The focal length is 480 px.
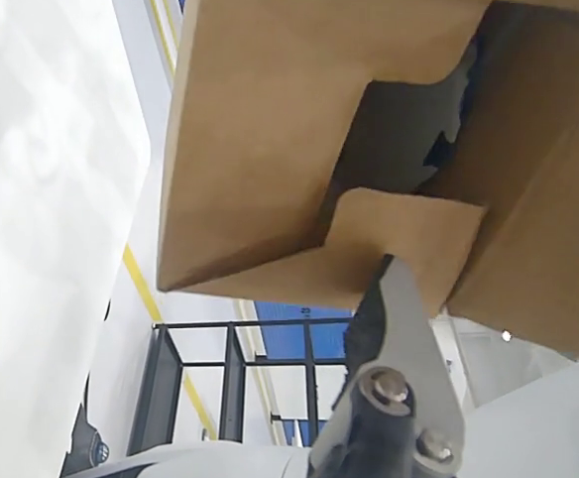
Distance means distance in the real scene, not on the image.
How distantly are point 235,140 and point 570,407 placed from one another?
1.391ft

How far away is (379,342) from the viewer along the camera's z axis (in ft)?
0.350

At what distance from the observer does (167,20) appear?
9.812 ft

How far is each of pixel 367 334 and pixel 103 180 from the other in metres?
0.452

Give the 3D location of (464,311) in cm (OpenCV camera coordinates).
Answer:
(4.5, 1.9, 14.6)

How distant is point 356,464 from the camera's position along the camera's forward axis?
79 millimetres

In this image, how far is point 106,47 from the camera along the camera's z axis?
53.8 cm

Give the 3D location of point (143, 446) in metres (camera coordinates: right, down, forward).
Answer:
(-0.570, 0.852, 1.860)

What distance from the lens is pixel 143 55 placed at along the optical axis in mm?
2662

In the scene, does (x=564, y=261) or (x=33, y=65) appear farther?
(x=33, y=65)

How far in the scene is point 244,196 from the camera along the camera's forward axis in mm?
116

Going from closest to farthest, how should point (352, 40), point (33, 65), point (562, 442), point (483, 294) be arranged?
point (352, 40) < point (483, 294) < point (33, 65) < point (562, 442)

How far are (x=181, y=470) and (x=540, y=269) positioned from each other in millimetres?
515

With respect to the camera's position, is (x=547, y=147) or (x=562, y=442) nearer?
(x=547, y=147)

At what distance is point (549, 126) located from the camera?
0.117 metres

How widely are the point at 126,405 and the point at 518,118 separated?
2018 millimetres

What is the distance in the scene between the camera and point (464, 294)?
14.4 centimetres

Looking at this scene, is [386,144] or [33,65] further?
[33,65]

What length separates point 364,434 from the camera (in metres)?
0.084

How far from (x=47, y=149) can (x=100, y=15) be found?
242 mm

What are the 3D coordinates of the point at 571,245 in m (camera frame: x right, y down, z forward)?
(0.059, 0.001, 0.123)

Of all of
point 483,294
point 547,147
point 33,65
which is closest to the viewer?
point 547,147

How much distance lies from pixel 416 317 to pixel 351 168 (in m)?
0.047
